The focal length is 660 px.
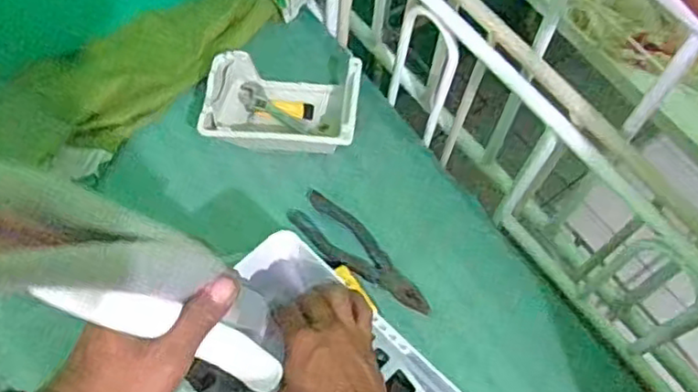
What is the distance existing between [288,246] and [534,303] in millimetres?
356

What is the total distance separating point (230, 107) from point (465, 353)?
0.430m

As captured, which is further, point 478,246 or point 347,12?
point 347,12

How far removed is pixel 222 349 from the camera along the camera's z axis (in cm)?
50.9

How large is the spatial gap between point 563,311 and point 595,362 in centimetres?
7.3

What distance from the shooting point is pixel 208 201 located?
2.791 ft

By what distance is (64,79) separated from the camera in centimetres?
88.2

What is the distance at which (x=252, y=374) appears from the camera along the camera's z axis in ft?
1.685

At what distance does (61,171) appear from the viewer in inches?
33.39

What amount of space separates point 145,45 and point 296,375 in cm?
58.1

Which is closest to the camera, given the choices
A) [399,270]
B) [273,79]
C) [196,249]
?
[196,249]

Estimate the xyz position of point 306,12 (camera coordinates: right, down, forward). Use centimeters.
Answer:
(-6.5, -27.9, 100.5)

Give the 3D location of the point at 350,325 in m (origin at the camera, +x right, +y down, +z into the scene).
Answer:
(0.001, 0.109, 0.559)

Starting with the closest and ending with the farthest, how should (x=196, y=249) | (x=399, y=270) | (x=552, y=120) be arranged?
(x=196, y=249)
(x=552, y=120)
(x=399, y=270)

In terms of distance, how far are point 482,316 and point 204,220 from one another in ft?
1.180

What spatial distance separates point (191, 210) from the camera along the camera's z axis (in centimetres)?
83.1

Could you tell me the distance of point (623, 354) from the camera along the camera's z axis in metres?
0.823

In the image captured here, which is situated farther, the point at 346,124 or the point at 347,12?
the point at 347,12

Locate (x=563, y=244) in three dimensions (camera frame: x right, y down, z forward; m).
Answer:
(0.301, 0.068, 0.942)

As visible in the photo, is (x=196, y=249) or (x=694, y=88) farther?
(x=694, y=88)

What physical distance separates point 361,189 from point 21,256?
64.7 cm

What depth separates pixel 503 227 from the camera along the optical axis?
916 mm

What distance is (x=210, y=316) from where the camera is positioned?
42.0cm
